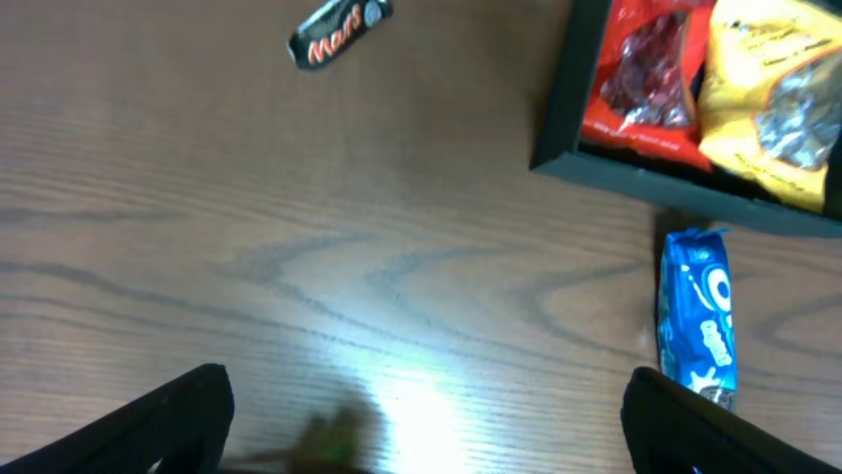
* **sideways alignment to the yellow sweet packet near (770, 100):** right 9.0 inches
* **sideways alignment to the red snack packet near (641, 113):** right 5.8 inches
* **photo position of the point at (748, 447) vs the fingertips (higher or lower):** lower
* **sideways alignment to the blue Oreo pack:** right 7.4 inches
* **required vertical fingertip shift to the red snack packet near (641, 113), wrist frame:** up 0.8 inches
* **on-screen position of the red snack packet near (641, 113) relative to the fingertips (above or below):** above
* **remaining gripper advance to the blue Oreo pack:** 7.0 inches
